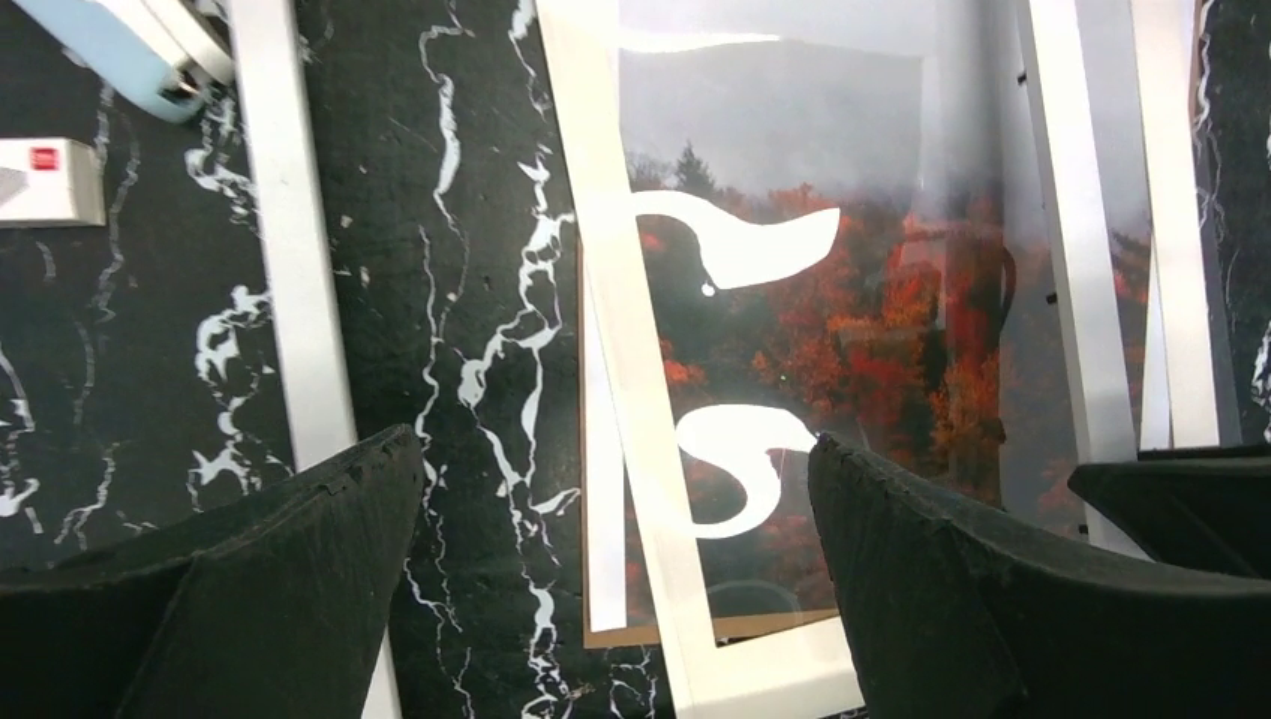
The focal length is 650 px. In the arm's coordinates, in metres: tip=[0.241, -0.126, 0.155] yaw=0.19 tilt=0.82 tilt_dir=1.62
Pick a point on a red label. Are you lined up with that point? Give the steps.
Red label: at (41, 153)
Spot straight below the gripper: (572, 385)
Gap right in the image ≈ -0.199 m
Gap up in the image ≈ 0.092 m
Image right, in the arm's axes = (cos(yaw), sin(yaw)) = (cos(0.19), sin(0.19)) = (0.982, 0.189)
Image up, in the arm's axes = (-sin(yaw), cos(yaw)) = (-0.189, 0.982)
Move = gap right × image right + gap up × image up = -0.199 × (0.982, 0.189) + 0.092 × (-0.189, 0.982) = (-0.213, 0.053) m
New position = tip + move = (0.241, -0.126) + (-0.213, 0.053) = (0.028, -0.073) m
Length of the move = √((-0.213)² + 0.053²) = 0.219 m
Lined up (within 0.02 m)? 0.219 ≥ 0.02, so no
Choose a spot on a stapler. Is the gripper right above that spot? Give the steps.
Stapler: at (147, 44)
Spot straight below the gripper: (572, 385)
Gap right in the image ≈ -0.155 m
Gap up in the image ≈ 0.128 m
Image right, in the arm's axes = (cos(yaw), sin(yaw)) = (cos(0.19), sin(0.19)) = (0.982, 0.189)
Image up, in the arm's axes = (-sin(yaw), cos(yaw)) = (-0.189, 0.982)
Move = gap right × image right + gap up × image up = -0.155 × (0.982, 0.189) + 0.128 × (-0.189, 0.982) = (-0.176, 0.096) m
New position = tip + move = (0.241, -0.126) + (-0.176, 0.096) = (0.065, -0.030) m
Length of the move = √((-0.176)² + 0.096²) = 0.200 m
Lined up (within 0.02 m)? 0.200 ≥ 0.02, so no
